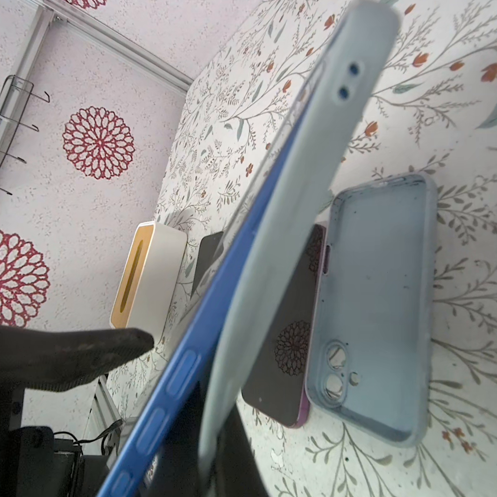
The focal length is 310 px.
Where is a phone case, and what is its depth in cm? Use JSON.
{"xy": [370, 343], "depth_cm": 20.0}
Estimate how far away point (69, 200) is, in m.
0.748
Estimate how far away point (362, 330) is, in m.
0.207
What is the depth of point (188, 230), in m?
0.537
